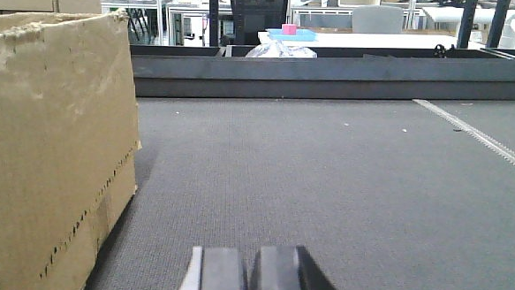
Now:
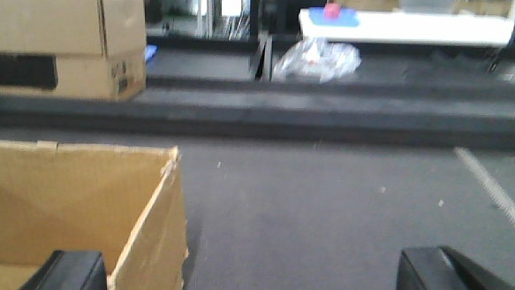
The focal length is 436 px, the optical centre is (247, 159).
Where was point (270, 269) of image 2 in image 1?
[232, 176]
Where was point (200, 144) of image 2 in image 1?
[158, 101]
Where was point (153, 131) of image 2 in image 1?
hidden
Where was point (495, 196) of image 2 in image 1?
[456, 125]
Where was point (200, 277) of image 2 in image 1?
[156, 183]
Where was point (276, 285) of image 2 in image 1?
[238, 186]
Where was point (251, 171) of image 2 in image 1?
[211, 116]
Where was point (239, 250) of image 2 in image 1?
[199, 165]
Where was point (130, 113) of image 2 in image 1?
hidden
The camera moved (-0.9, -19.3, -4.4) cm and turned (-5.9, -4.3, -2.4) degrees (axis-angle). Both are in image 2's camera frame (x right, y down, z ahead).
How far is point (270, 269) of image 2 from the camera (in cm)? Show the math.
Match in image 1: (232, 176)
Lens distortion: small
Without the rotation = (232, 176) rotated by (5.9, 4.3, 2.4) degrees = (265, 131)
Parallax in y = 131 - 269 = -138 px
Pixels from centre = 131 - 159 = -28 px
Depth = (focal length * move down - pixels from centre * move ahead) / parallax = (436 * (-19.3) - (-28) * (-4.4)) / (-138) = (-8414.8 - 123.2) / (-138) = -8538 / (-138) = 61.9 cm
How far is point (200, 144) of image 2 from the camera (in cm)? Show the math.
Match in image 1: (158, 101)
Lens distortion: small
Without the rotation = (158, 101) rotated by (5.9, 4.3, 2.4) degrees = (194, 52)
Parallax in y = 52 - 144 = -92 px
Pixels from centre = 52 - 159 = -107 px
Depth = (focal length * move down - pixels from centre * move ahead) / parallax = (436 * (-19.3) - (-107) * (-4.4)) / (-92) = (-8414.8 - 470.8) / (-92) = -8885.6 / (-92) = 96.6 cm
